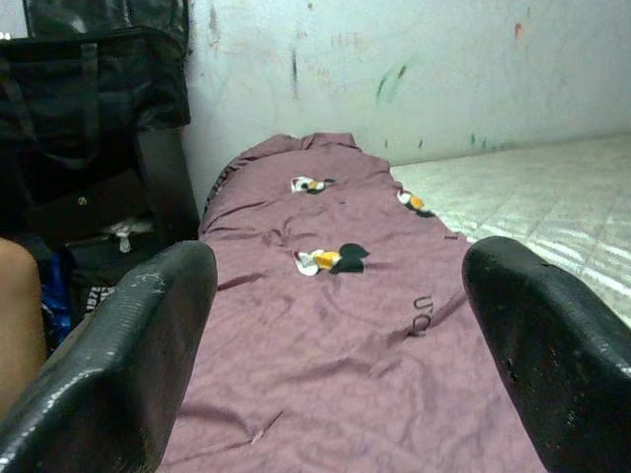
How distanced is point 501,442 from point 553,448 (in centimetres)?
27.4

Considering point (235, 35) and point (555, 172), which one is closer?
point (555, 172)

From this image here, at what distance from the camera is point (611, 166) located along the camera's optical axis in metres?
1.029

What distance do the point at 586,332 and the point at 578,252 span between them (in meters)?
0.661

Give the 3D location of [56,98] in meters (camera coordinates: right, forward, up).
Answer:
(-0.559, 0.859, 0.295)

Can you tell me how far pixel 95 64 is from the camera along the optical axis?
84.7 cm

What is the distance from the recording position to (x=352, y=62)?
1271 millimetres

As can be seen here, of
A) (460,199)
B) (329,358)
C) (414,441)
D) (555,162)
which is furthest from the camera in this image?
(555,162)

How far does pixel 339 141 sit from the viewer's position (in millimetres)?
1271

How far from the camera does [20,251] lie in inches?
28.23

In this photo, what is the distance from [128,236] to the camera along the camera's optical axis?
3.306ft

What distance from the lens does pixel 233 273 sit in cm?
65.5

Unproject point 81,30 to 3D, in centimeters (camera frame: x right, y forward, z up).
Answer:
(-61.1, 103.8, 53.2)

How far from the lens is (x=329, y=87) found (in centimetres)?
128.6

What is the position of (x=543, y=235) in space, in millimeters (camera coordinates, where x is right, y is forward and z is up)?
(391, 685, 0)

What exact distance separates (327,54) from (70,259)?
94.0 centimetres

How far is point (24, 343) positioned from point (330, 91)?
1.042 m

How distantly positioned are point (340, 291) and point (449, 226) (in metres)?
0.337

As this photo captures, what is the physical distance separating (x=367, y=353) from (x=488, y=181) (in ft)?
2.573

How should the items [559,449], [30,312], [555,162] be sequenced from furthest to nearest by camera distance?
[555,162] → [30,312] → [559,449]

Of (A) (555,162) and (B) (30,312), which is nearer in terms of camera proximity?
(B) (30,312)

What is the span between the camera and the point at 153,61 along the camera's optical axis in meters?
0.899

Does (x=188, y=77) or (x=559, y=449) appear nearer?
(x=559, y=449)
